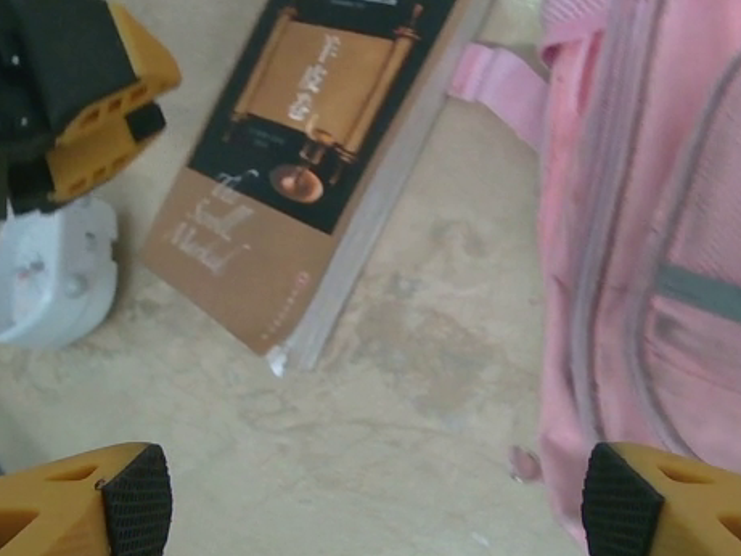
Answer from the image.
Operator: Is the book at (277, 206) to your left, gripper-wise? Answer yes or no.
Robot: Yes
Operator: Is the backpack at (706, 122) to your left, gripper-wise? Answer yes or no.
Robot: No
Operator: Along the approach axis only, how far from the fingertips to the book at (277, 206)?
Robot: About 23.7 cm
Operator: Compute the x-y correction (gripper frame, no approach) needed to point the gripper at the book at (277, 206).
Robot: 5.5 cm to the left, 5.3 cm down
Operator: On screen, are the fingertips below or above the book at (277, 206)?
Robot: Below
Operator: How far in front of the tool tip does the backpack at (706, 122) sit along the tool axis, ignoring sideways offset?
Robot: About 11.7 cm
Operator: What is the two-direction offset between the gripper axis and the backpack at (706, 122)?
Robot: 9.7 cm to the right, 2.4 cm up
